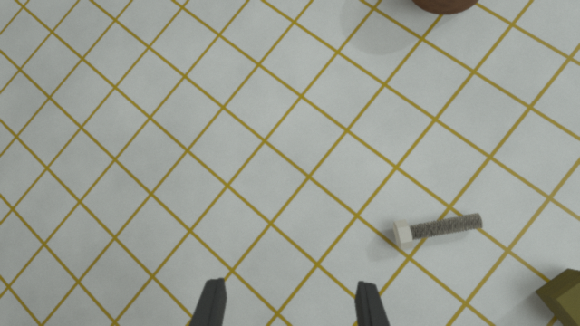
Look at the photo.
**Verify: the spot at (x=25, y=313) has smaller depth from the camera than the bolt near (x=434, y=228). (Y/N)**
N

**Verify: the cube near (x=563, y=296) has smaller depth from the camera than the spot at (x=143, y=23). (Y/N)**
Y

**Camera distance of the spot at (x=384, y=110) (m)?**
0.203 m

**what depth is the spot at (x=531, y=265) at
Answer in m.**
0.178 m

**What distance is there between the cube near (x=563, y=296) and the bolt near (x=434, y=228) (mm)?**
57 mm

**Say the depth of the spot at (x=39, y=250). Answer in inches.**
8.8 in

